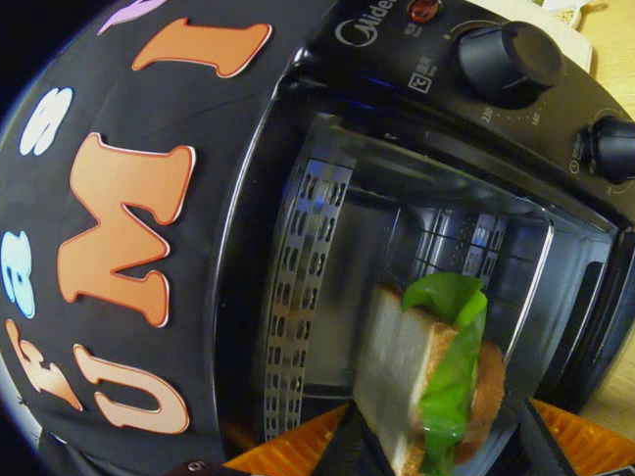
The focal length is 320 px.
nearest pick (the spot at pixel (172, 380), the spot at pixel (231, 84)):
The spot at pixel (231, 84).
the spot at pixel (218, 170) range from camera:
0.517m.
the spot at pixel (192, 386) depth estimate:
0.587m.
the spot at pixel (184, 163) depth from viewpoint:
0.507m.
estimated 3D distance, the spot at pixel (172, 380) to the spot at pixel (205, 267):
0.300m.
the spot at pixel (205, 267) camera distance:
0.543m.
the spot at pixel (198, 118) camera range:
0.498m.
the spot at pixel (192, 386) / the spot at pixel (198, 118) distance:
0.580m.
